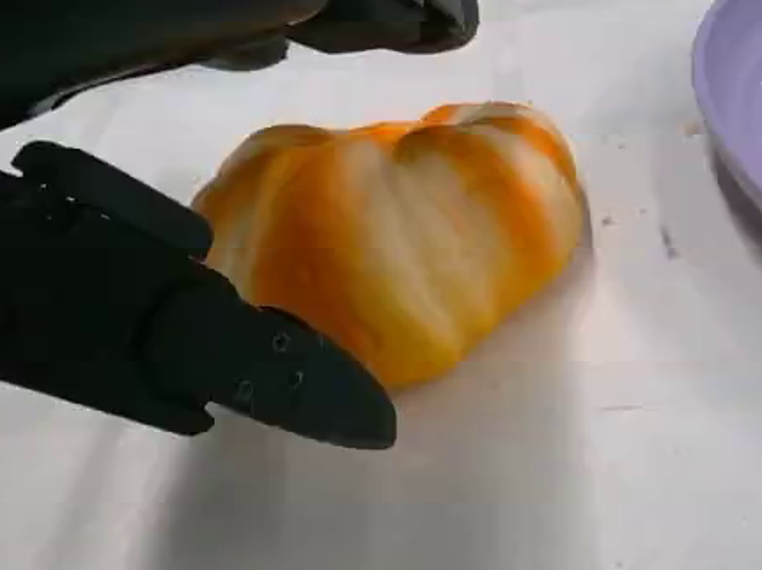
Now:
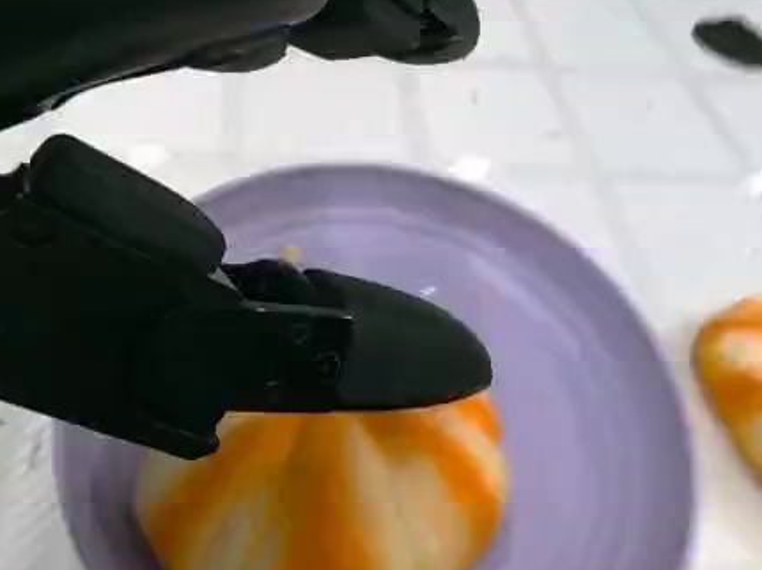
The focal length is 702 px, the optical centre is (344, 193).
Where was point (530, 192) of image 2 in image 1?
out of view
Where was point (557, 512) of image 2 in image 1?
out of view
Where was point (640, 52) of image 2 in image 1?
out of view
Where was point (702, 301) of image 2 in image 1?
out of view
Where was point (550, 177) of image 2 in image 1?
out of view
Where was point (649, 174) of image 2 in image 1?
out of view
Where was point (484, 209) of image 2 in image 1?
out of view
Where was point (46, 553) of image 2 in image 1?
[755, 351]
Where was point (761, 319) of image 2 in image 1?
out of view
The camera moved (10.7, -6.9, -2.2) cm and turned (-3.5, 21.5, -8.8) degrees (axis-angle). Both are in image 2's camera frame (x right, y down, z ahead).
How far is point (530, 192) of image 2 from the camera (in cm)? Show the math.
Match in image 1: out of view, so can't triangulate
Estimated depth: about 32.7 cm
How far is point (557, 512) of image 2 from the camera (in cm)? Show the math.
Match in image 1: out of view, so can't triangulate
Estimated depth: about 21.7 cm
